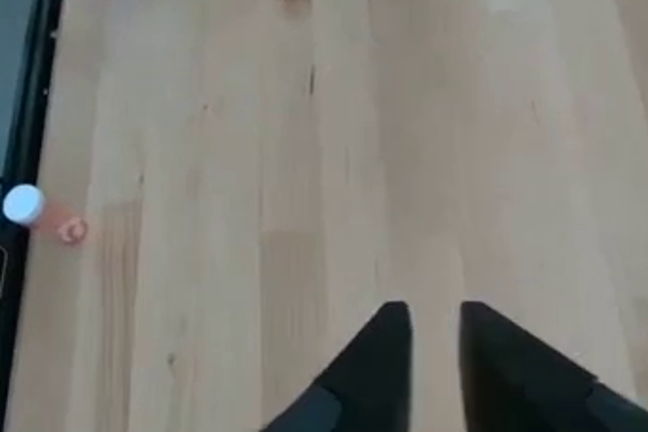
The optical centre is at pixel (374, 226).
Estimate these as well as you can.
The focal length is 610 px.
Using the camera's axis convention (x right, y down, z forward), give the vector in cm that goes from the gripper's fingertips to the small bottle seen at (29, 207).
Answer: (-24.2, -2.7, 30.3)
